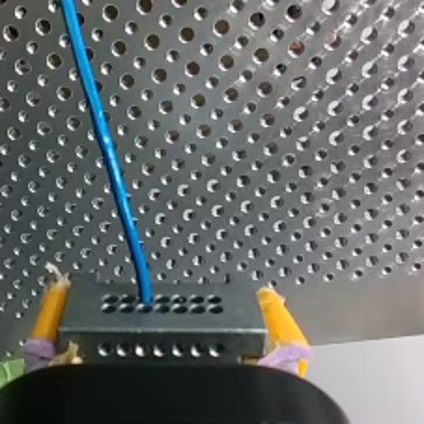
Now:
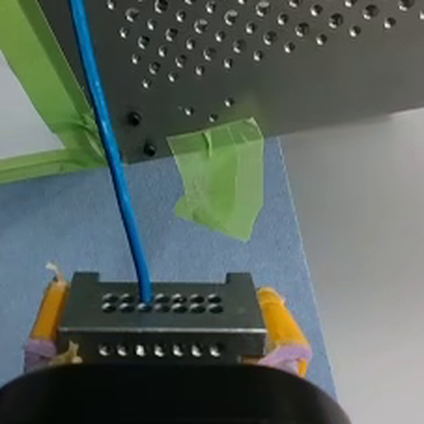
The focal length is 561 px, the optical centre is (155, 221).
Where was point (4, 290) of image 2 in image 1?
out of view
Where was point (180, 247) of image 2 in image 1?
out of view
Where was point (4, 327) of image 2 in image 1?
out of view
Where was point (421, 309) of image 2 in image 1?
out of view
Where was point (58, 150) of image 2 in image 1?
out of view
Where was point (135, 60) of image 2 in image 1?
out of view
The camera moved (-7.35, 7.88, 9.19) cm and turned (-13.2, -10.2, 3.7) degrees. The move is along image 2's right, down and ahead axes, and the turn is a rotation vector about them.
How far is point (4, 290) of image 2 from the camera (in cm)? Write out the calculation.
In image 1: out of view, so can't triangulate
Depth ≈ 63.1 cm
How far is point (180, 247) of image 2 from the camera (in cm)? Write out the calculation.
In image 1: out of view, so can't triangulate
Depth ≈ 60.1 cm
